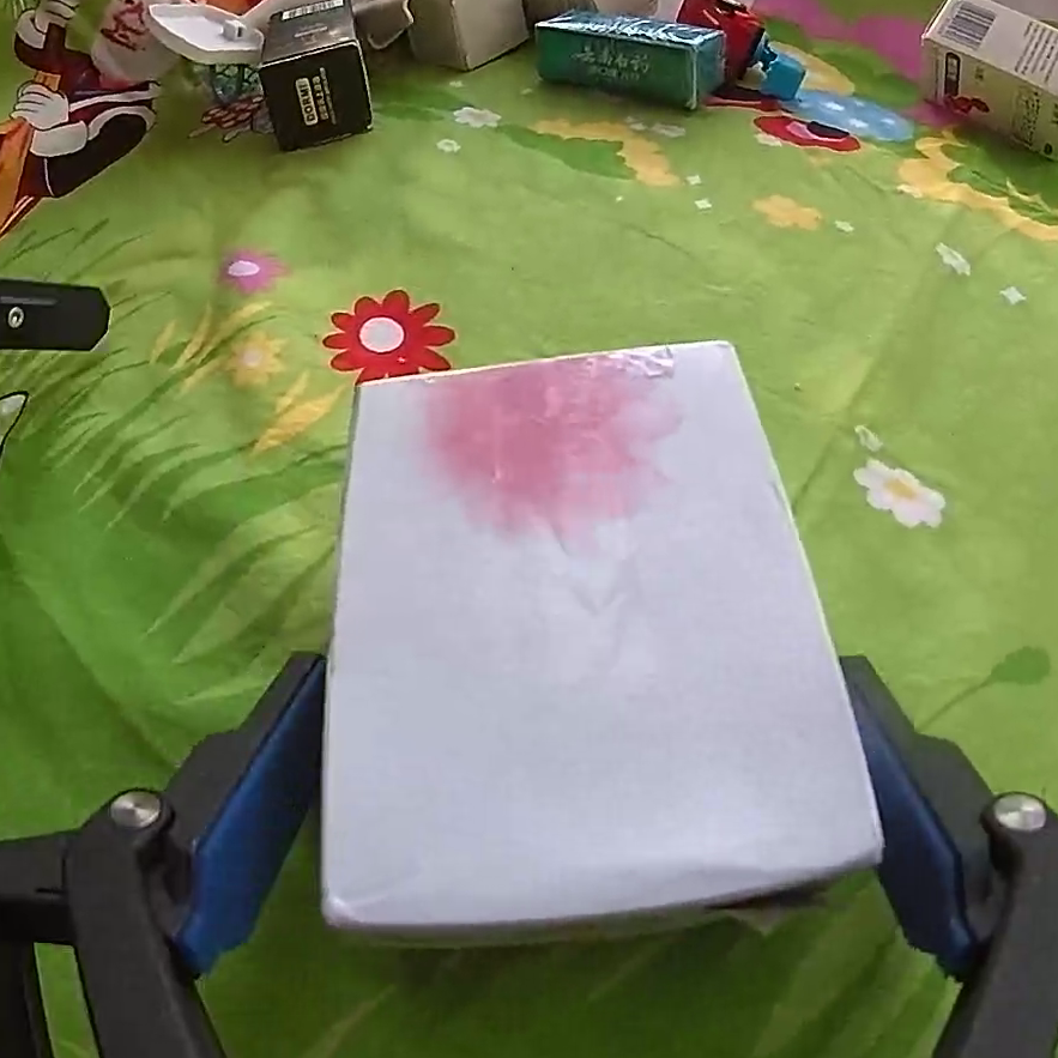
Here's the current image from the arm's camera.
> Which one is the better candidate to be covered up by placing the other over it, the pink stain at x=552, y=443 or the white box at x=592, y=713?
the pink stain
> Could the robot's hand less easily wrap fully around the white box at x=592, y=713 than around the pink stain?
yes
